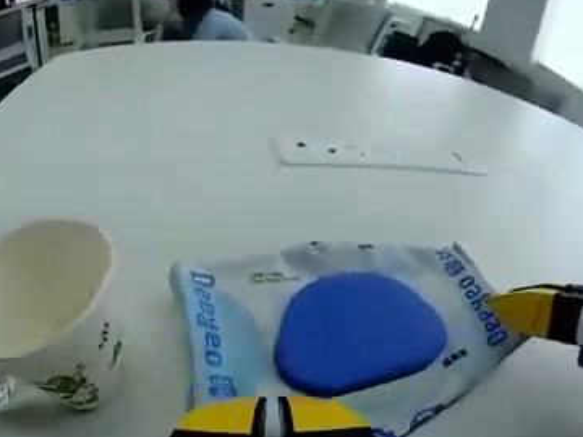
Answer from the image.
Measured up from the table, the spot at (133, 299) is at 0 cm.
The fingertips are 5 cm off the table.
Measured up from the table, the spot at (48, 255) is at 7 cm.
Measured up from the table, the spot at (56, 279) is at 6 cm.
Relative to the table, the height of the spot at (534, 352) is 0 cm.
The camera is 18 cm above the table.
